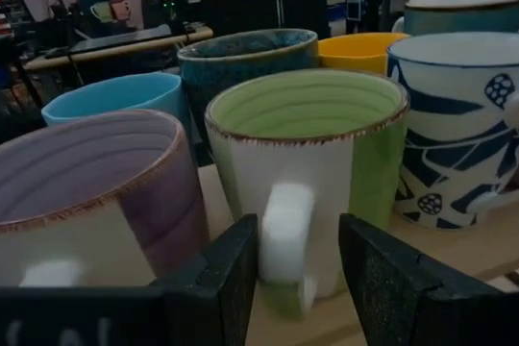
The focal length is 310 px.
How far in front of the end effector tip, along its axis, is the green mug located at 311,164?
14 mm

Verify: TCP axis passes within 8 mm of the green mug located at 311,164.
No

